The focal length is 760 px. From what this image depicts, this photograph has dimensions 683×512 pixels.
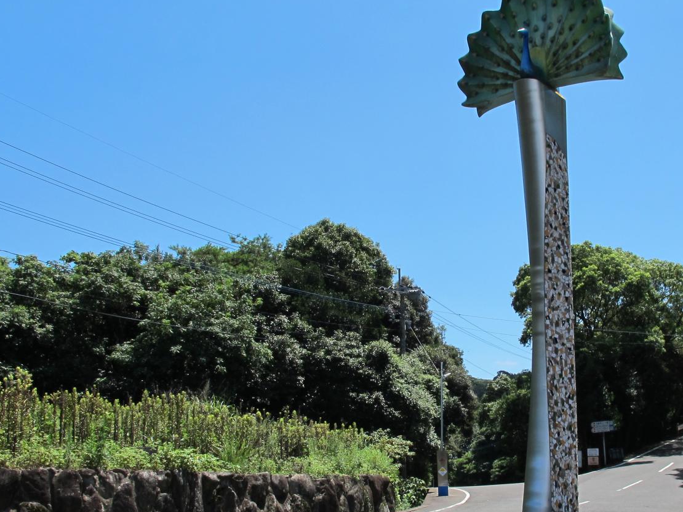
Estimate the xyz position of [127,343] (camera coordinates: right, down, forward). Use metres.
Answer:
(-7.70, 3.21, 28.20)

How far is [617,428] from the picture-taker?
1886 inches

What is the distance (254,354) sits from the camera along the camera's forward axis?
29.9m

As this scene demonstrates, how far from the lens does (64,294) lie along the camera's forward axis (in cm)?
2876

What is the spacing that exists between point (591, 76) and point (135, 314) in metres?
23.8

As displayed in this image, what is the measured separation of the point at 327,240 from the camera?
42.1 metres

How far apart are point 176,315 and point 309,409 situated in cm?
865

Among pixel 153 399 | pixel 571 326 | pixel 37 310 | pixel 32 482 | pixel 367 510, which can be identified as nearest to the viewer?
pixel 571 326

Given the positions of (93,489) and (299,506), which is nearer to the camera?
(93,489)

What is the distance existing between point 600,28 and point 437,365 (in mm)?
37159

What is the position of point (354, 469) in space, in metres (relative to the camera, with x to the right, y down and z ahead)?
(0.40, 6.79, 23.88)

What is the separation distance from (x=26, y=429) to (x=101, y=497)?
1.96 m

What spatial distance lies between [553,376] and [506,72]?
3.93 m

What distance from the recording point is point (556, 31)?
9.42 meters

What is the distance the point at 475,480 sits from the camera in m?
55.0

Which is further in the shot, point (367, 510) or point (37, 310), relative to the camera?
point (37, 310)

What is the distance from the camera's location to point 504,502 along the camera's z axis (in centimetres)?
2676

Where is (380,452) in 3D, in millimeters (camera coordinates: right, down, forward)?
(1422, 7133, 27276)

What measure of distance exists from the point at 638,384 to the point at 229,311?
95.8 ft

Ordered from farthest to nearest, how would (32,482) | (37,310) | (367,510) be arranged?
(37,310)
(367,510)
(32,482)

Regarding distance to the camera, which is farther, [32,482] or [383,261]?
[383,261]

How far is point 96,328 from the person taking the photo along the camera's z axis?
96.4ft

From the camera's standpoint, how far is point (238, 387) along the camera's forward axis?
30681 mm
